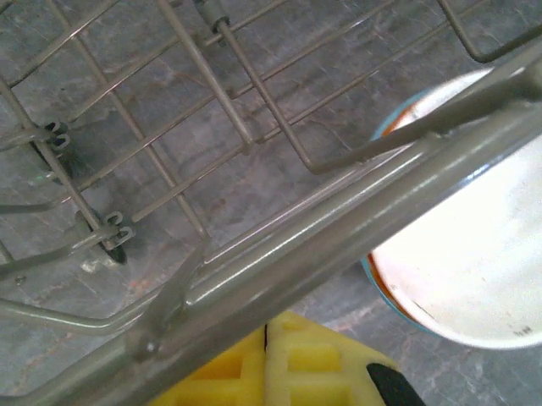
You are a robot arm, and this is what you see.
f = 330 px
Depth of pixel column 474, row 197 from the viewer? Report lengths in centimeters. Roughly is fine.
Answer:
Somewhere near 18cm.
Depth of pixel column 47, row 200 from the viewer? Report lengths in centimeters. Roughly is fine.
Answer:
Somewhere near 19cm.
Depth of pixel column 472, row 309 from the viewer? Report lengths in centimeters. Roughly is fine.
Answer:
Somewhere near 15cm.
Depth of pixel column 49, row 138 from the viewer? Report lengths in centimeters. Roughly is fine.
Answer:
Somewhere near 16cm.
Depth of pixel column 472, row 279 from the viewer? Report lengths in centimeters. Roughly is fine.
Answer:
Somewhere near 16cm.
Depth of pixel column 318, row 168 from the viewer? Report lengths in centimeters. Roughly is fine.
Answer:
Somewhere near 19cm.
